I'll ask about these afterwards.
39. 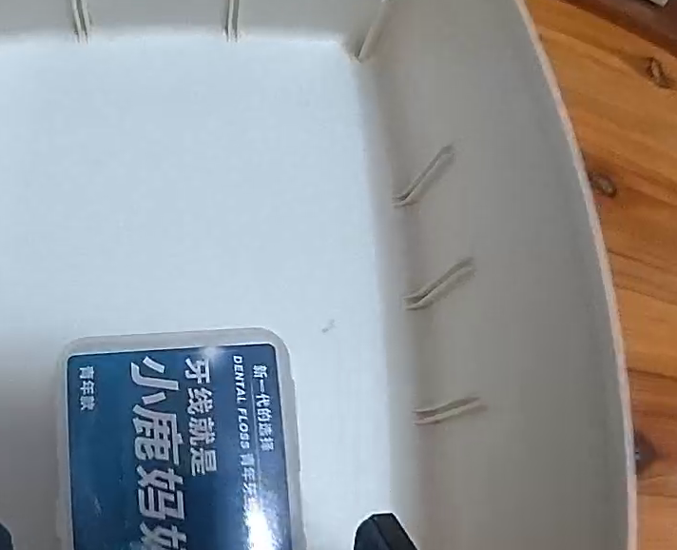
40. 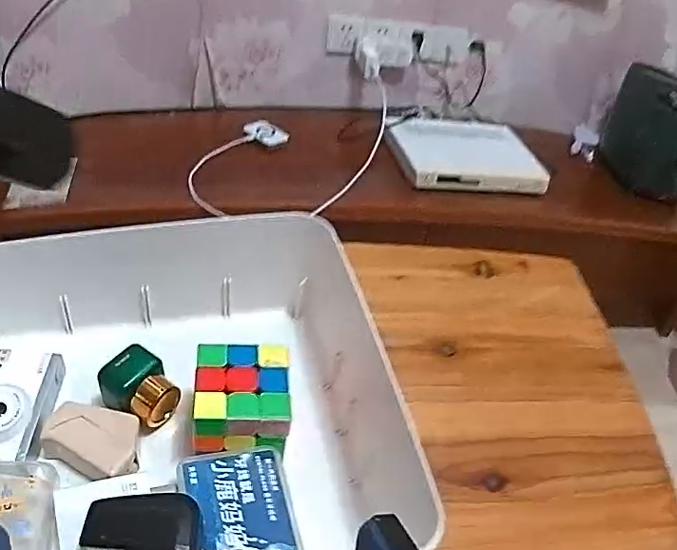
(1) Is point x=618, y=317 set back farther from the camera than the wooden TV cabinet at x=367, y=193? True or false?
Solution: true
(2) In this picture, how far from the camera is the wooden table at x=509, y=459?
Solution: ~37.9 cm
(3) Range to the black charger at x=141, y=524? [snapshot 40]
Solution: ~24.7 cm
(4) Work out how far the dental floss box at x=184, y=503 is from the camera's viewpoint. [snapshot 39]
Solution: ~12.5 cm
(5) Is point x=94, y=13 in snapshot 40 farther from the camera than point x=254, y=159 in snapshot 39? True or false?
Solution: true
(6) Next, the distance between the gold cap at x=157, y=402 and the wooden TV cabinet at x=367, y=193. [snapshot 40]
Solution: ~83.8 cm
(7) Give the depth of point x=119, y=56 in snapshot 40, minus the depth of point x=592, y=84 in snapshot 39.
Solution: 91.5 cm
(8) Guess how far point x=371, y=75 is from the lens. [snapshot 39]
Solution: ~22.5 cm
